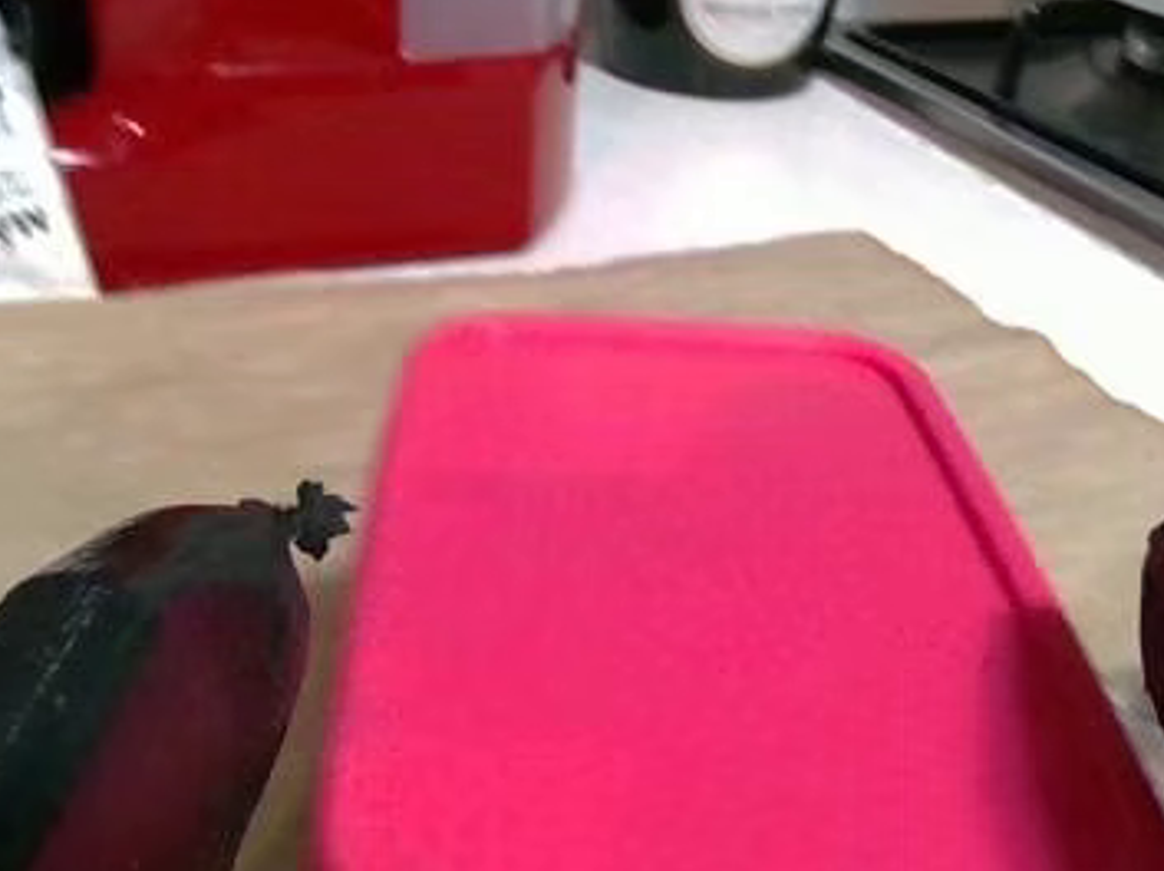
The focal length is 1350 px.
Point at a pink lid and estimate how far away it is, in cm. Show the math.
Location: (700, 671)
Opposite edges: (341, 684), (1096, 684)
Apparent size = 1096 - 341 = 755 px
True size ~ 6.1 cm
Distance = focal length * true size / apparent size = 1350 * 6.1 / 755 = 10.9 cm
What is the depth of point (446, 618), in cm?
11.1
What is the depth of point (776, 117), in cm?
45.9
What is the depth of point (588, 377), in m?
0.150
